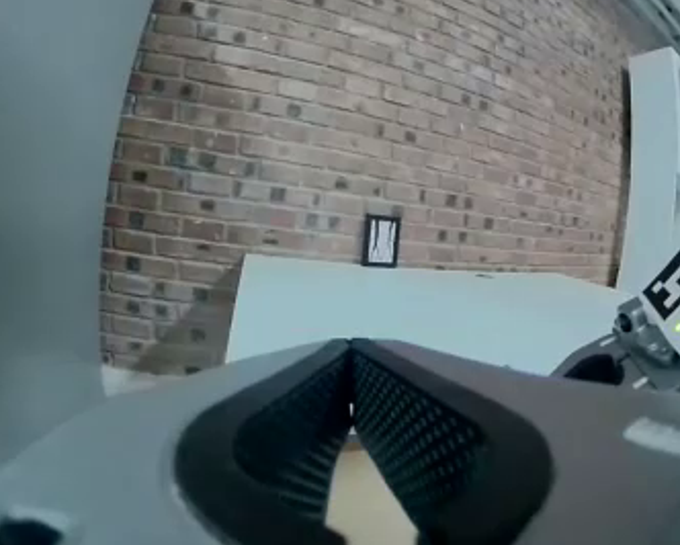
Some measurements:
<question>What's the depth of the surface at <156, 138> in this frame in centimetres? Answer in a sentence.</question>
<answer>The surface at <156, 138> sits about 67.7cm away.</answer>
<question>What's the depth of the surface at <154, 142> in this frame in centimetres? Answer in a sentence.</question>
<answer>The surface at <154, 142> sits about 67.8cm away.</answer>
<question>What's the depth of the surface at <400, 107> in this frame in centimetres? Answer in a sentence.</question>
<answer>The surface at <400, 107> sits about 83.0cm away.</answer>
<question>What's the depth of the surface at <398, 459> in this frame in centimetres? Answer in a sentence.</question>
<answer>The surface at <398, 459> sits about 8.6cm away.</answer>
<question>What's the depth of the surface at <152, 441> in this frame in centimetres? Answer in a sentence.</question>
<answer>The surface at <152, 441> sits about 5.5cm away.</answer>
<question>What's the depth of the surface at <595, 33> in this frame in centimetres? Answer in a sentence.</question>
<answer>The surface at <595, 33> sits about 99.5cm away.</answer>
